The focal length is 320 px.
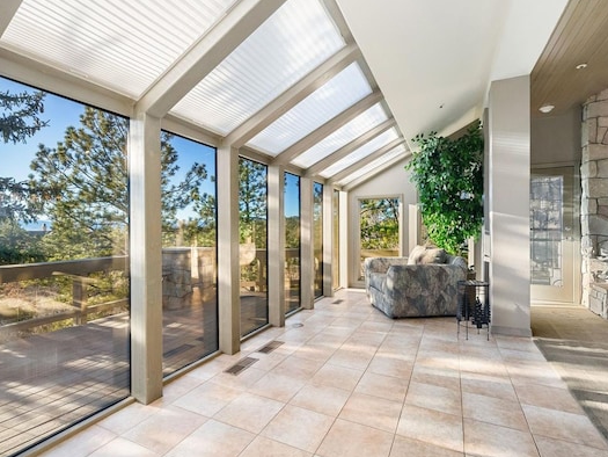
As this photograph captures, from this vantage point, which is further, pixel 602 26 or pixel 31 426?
pixel 602 26

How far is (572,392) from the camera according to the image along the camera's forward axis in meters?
2.53

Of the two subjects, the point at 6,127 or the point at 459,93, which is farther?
the point at 459,93

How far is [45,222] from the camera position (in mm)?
1959

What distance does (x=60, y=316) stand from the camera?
2055 mm

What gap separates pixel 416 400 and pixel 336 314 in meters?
2.56

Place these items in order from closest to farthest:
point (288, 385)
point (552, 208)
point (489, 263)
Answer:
point (288, 385) → point (489, 263) → point (552, 208)

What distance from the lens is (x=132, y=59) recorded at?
203cm

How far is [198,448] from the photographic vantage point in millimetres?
1927

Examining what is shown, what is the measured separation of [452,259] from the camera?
5124mm

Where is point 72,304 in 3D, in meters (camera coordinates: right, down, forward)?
(-1.54, 0.50, 2.12)

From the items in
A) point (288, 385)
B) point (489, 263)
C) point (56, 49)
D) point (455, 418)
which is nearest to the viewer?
point (56, 49)

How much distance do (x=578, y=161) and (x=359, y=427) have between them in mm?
5701

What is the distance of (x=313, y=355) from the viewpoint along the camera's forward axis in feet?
11.0

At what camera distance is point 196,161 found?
3.16 m

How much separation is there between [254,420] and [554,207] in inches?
230

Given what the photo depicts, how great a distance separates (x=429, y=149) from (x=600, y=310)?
10.8 ft

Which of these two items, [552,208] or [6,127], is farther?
[552,208]

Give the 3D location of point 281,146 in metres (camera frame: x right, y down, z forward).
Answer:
(-0.29, -1.06, 4.15)

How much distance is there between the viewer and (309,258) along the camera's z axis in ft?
17.3

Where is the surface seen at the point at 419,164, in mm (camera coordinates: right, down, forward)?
(1863, -1039, 5242)

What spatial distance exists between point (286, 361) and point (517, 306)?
8.98 feet

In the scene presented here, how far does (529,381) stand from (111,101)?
12.9 ft
